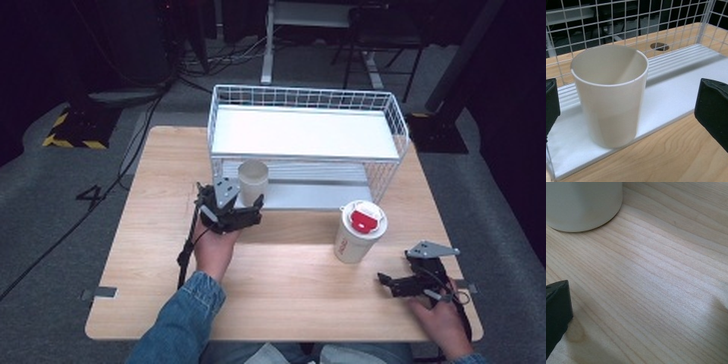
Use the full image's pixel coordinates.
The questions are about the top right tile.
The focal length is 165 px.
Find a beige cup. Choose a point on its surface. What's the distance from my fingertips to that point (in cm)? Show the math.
Where the fingertips would meet: pixel (630, 94), depth ≈ 11.2 cm
Beige cup: pixel (609, 94), depth ≈ 14.0 cm
Forward = object depth − fingertip depth = 14.0 − 11.2 = 2.8 cm
Right of the fingertips ≈ -1.5 cm
Down from the fingertips ≈ 0.1 cm
Straight-line distance = √(forward² + right² + down²) = √(2.8² + (-1.5)² + 0.1²) = 3.2 cm
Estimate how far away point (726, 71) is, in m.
0.326
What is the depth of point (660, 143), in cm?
22.1
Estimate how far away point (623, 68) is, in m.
0.192
